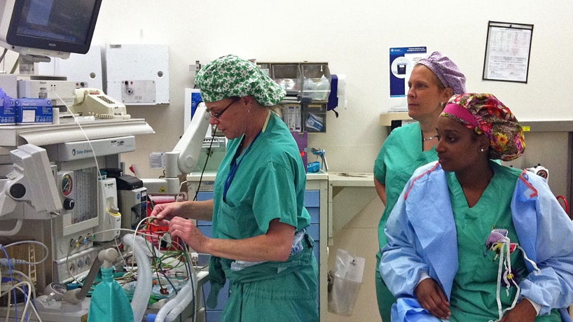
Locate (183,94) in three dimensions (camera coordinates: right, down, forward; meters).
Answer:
(-0.60, -0.38, 3.77)

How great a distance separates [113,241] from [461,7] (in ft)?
8.55

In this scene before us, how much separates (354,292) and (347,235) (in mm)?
340

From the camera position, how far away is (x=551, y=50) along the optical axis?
391cm

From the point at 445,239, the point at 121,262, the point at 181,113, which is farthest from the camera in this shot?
the point at 181,113

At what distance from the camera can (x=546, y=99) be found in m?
3.93

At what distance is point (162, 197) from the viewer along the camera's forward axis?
246 centimetres

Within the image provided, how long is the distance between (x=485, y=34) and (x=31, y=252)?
9.61ft

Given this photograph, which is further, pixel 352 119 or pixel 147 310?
pixel 352 119

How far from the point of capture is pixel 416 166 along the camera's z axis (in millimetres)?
2477

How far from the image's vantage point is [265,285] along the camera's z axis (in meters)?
1.99

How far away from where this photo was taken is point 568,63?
391cm

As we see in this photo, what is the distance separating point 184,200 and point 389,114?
154 centimetres

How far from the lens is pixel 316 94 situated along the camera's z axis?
359 centimetres

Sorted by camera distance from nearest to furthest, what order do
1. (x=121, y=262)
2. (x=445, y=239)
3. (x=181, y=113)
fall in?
(x=445, y=239), (x=121, y=262), (x=181, y=113)

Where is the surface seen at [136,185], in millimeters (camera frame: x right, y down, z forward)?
(-516, 83, 2227)

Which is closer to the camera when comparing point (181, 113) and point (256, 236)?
point (256, 236)

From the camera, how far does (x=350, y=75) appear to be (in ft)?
12.6

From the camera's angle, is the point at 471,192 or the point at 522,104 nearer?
the point at 471,192

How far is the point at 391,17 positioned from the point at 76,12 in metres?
2.13

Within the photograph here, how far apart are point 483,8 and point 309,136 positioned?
4.14 ft

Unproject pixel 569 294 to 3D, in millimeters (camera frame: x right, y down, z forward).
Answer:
(699, 330, 1630)

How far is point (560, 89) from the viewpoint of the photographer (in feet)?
12.9
